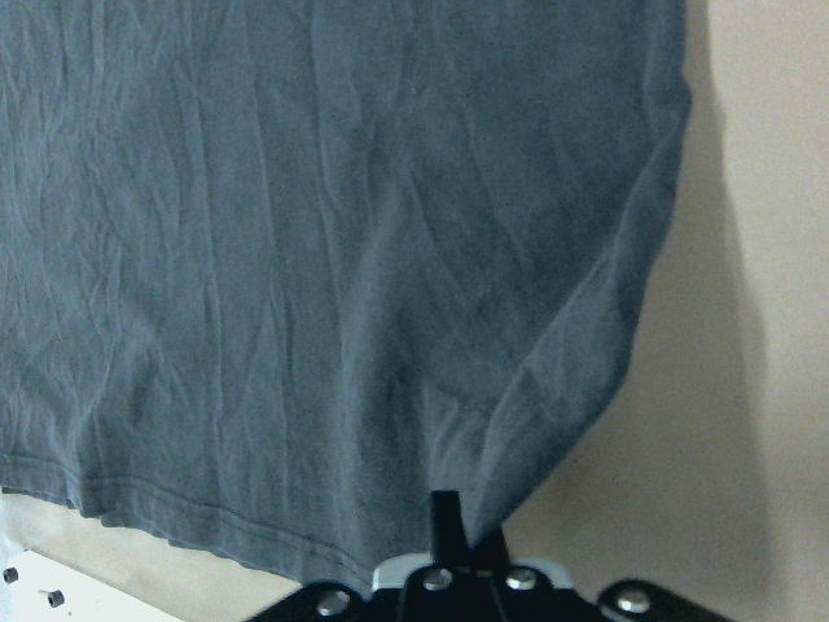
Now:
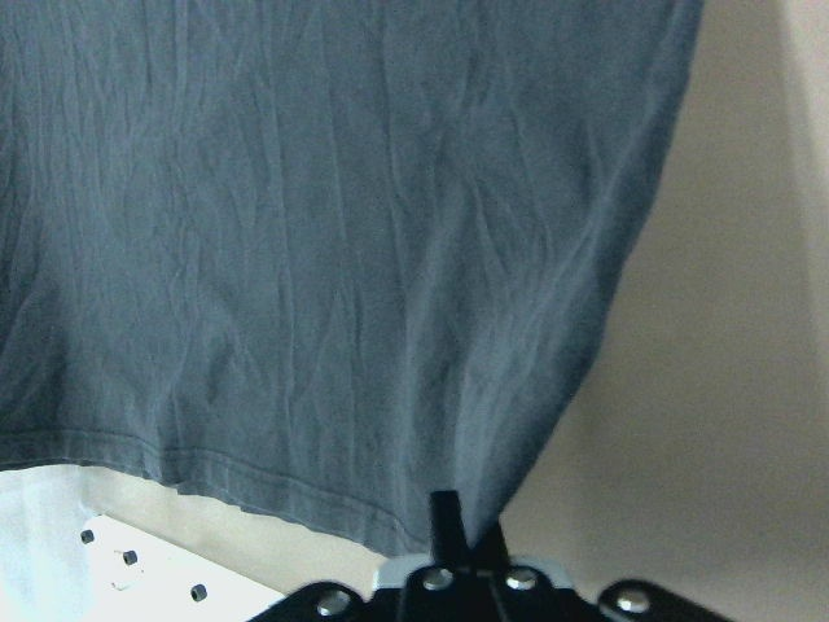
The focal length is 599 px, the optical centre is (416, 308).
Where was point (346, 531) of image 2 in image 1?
[281, 568]
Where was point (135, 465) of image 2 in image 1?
[57, 494]
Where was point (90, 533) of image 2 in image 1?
[13, 571]
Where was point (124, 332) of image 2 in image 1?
[44, 348]
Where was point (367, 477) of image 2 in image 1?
[302, 509]
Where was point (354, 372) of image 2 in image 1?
[286, 393]
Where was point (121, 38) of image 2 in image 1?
[35, 26]
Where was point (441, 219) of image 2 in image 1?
[376, 224]
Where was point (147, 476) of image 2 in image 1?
[70, 505]
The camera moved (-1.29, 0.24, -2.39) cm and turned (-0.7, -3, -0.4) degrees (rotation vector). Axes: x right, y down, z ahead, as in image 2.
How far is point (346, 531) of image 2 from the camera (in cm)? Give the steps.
Same point in image 1: (281, 568)
Lens distortion: small
Without the rotation = (281, 568) rotated by (0.7, 3, 0.4) degrees = (312, 556)
Shift in x = 312 - 346 = -34 px
Pixels from centre = 312 - 416 = -104 px
Depth = (focal length × move right - pixels from centre × move ahead) / shift = (599 × (-1.29) - (-104) × (-2.39)) / (-34) = (-772.71 - 248.56) / (-34) = -1021.27 / (-34) = 30.0 cm
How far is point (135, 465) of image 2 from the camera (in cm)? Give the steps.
Same point in image 1: (57, 494)
Lens distortion: small
Without the rotation = (57, 494) rotated by (0.7, 3, 0.4) degrees = (98, 478)
Shift in x = 98 - 135 = -37 px
Pixels from centre = 98 - 416 = -318 px
Depth = (focal length × move right - pixels from centre × move ahead) / shift = (599 × (-1.29) - (-318) × (-2.39)) / (-37) = (-772.71 - 760.02) / (-37) = -1532.73 / (-37) = 41.4 cm
